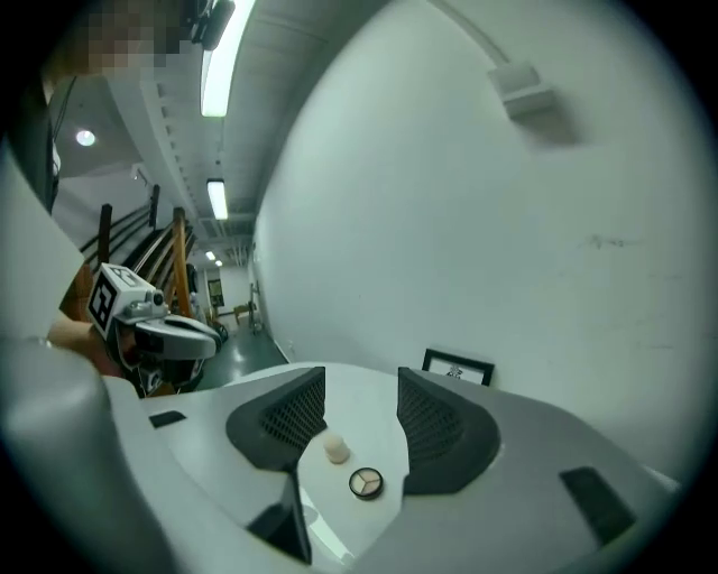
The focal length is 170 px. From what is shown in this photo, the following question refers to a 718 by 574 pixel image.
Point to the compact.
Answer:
(365, 484)

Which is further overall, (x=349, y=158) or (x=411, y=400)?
(x=349, y=158)

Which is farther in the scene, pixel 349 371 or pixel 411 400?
pixel 349 371

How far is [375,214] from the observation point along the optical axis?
45.7cm

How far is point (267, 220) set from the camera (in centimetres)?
170.9

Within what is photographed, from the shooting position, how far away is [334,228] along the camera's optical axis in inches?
25.04

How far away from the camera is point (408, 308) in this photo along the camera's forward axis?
412 mm

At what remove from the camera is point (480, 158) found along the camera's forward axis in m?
0.221

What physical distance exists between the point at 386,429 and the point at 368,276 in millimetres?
400

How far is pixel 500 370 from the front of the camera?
9.61 inches

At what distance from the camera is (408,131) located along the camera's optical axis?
0.315m

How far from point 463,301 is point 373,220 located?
322 millimetres

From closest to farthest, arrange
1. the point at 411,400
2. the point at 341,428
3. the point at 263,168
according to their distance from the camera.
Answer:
the point at 411,400, the point at 341,428, the point at 263,168

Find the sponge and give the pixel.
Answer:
(336,448)

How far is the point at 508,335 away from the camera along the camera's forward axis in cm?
23.4

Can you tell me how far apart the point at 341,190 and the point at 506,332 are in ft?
2.066

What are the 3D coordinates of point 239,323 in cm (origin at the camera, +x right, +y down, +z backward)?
(-276.8, 85.8, -342.9)

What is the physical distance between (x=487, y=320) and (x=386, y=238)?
305 millimetres

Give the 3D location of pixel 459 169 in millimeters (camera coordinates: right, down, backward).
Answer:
(192, -223, -257)
